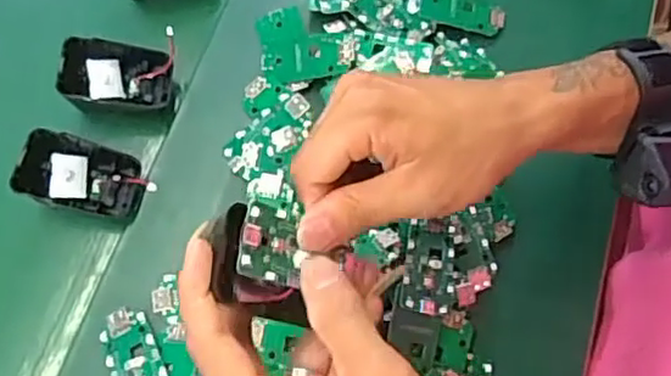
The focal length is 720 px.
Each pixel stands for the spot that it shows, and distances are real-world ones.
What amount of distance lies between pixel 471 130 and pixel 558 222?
18.1cm

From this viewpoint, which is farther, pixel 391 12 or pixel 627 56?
pixel 391 12

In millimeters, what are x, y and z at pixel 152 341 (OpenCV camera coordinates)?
(-106, 89, 425)

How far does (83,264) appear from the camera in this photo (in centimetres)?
46.8

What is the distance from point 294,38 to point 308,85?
3.6cm

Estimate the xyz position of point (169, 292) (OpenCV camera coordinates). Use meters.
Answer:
(-0.100, 0.063, 0.442)

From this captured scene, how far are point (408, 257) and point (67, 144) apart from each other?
0.224 metres

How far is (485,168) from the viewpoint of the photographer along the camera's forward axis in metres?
0.319

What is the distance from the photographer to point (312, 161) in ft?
1.041

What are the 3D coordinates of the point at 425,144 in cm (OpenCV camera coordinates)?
(3.9, -1.9, 30.9)

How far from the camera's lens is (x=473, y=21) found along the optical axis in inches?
19.56

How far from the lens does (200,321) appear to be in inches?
11.17

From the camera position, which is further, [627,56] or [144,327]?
[144,327]

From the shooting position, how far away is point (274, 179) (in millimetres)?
449

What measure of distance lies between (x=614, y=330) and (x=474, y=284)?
87 mm

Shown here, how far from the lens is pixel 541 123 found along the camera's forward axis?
32.6 cm

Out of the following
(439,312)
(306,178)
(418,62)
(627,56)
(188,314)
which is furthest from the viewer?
(418,62)

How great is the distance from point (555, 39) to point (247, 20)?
0.756ft

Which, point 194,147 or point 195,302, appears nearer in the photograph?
point 195,302

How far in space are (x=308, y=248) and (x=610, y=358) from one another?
21.4cm

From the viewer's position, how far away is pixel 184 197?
0.461 m

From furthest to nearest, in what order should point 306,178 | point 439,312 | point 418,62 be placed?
point 418,62
point 439,312
point 306,178

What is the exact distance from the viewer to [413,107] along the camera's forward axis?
0.308 meters
